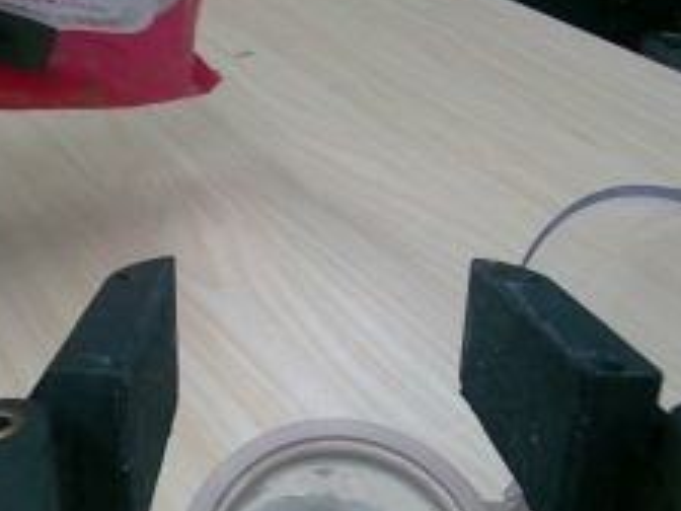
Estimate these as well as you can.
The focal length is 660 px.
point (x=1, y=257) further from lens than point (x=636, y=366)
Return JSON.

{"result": true}

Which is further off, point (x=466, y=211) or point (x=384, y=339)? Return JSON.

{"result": "point (x=466, y=211)"}

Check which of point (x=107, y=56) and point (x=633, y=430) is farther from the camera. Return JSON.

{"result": "point (x=107, y=56)"}

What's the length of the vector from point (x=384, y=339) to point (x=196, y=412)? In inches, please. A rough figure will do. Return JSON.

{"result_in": 4}

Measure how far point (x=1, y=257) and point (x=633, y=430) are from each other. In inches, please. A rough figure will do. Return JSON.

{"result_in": 14}

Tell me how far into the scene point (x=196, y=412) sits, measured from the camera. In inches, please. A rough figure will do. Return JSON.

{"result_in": 11}

